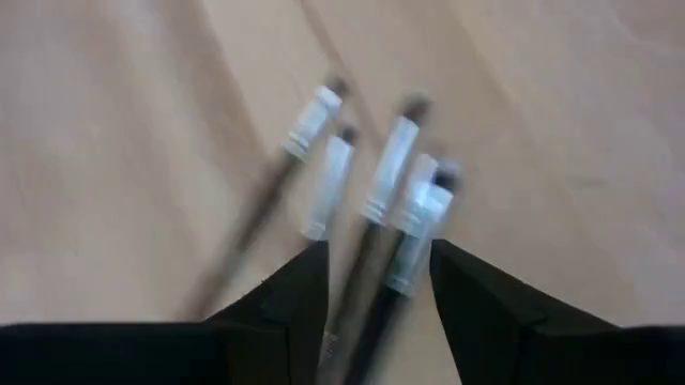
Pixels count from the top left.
Say the move that gets the fingers lined up with the brushes at (368, 203). Tell me briefly. -> I'd say 0.001 m left and 0.006 m up.
how far till the fingertips are even with the brushes at (368, 203)
Tell me briefly. -> 0.026 m in the pointing direction.
